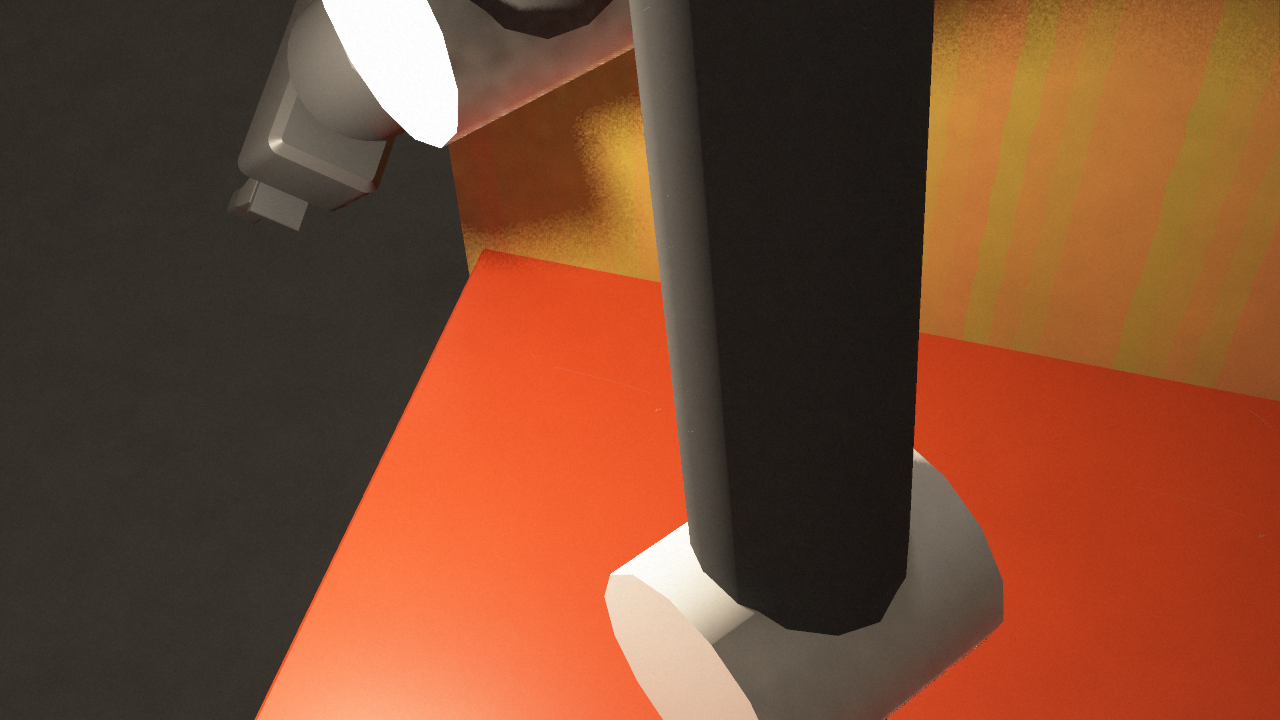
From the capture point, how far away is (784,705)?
44.7 cm

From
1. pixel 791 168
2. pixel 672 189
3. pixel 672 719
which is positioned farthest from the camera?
pixel 672 719

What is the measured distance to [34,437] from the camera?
164.7 centimetres

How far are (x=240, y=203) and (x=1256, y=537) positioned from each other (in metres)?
0.482

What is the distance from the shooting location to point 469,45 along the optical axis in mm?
450

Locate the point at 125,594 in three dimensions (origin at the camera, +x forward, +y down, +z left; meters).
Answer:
(1.519, 0.228, 0.500)

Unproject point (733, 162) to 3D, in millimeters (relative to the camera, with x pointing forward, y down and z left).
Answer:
(334, -42, -20)

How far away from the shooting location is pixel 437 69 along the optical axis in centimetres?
45.9

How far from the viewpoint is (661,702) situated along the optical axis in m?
0.510

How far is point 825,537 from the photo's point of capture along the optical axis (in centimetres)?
42.1

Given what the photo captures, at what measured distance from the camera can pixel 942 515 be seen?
47.4cm

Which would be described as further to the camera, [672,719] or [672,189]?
[672,719]

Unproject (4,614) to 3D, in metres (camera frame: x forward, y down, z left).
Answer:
(1.508, 0.245, 0.613)

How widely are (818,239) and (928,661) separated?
182mm

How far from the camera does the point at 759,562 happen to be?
433 millimetres

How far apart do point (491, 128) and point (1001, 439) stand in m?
0.295

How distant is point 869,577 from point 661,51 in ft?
0.594

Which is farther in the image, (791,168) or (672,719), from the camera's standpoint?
(672,719)

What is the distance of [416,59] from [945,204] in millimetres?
340

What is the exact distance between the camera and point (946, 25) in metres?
0.660

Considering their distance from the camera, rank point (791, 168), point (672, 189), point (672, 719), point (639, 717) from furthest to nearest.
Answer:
point (639, 717), point (672, 719), point (672, 189), point (791, 168)

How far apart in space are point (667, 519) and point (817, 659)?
0.288m

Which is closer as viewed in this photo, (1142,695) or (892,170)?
(892,170)
